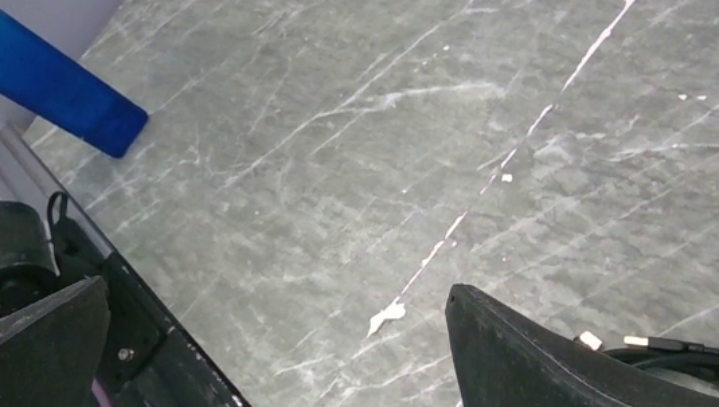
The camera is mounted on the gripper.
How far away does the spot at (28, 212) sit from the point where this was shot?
44.8 cm
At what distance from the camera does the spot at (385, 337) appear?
42.4 cm
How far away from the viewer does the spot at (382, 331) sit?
42.7 cm
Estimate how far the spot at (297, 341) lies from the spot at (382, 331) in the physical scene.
6.9 cm
